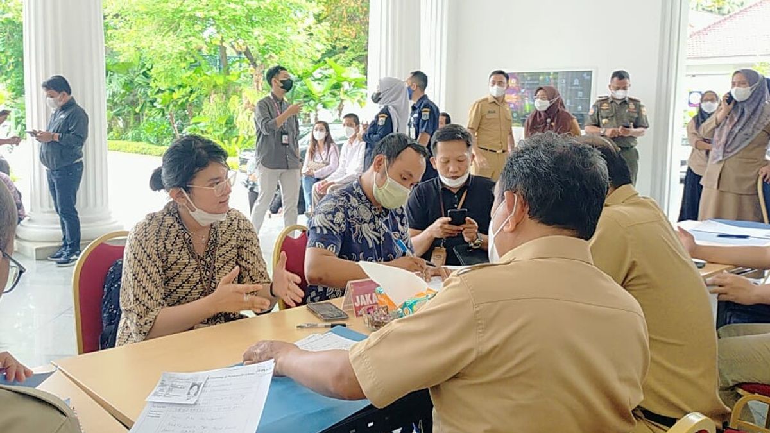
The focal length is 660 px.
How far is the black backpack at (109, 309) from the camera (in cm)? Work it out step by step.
Edges: (113, 263), (109, 348)
Real size ≈ 27.4 cm
Apparent size = √((113 − 109)² + (348 − 263)²) = 85 px
Distance = focal length × real size ÷ apparent size = 660 × 27.4 ÷ 85 = 212.8 cm
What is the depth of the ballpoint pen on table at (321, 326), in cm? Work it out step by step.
Edges: (296, 326), (347, 325)
Real size ≈ 14.9 cm
Apparent size = √((347 − 296)² + (326 − 325)²) = 51 px
Distance = focal length × real size ÷ apparent size = 660 × 14.9 ÷ 51 = 192.8 cm
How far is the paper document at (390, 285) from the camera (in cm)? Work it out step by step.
Edges: (359, 261), (401, 304)
Real size ≈ 17.5 cm
Apparent size = √((401 − 359)² + (304 − 261)²) = 60 px
Distance = focal length × real size ÷ apparent size = 660 × 17.5 ÷ 60 = 192.5 cm
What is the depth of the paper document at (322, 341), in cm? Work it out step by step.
Edges: (296, 345), (355, 341)
Real size ≈ 15.7 cm
Apparent size = √((355 − 296)² + (345 − 341)²) = 59 px
Distance = focal length × real size ÷ apparent size = 660 × 15.7 ÷ 59 = 175.6 cm
